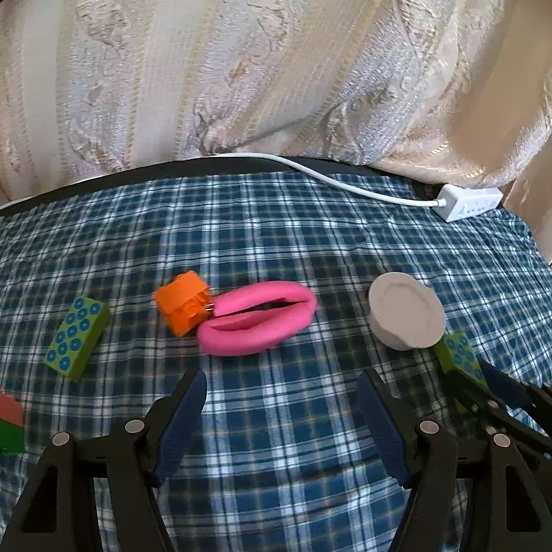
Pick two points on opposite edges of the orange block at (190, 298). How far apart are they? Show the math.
Physical size: about 3.4 cm
Opposite edges: (162, 318), (209, 286)
Size in the image = sqrt((209 - 162)^2 + (318 - 286)^2) = 57 px
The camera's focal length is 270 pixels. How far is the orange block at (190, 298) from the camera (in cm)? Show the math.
Distance = focal length * physical size / size in the image = 270 * 3.4 / 57 = 16.1 cm
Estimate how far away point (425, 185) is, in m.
0.333
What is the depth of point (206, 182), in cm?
28.2
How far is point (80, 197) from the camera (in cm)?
25.8
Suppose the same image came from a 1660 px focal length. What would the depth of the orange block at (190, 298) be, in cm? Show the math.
Distance = focal length * physical size / size in the image = 1660 * 3.4 / 57 = 99.0 cm
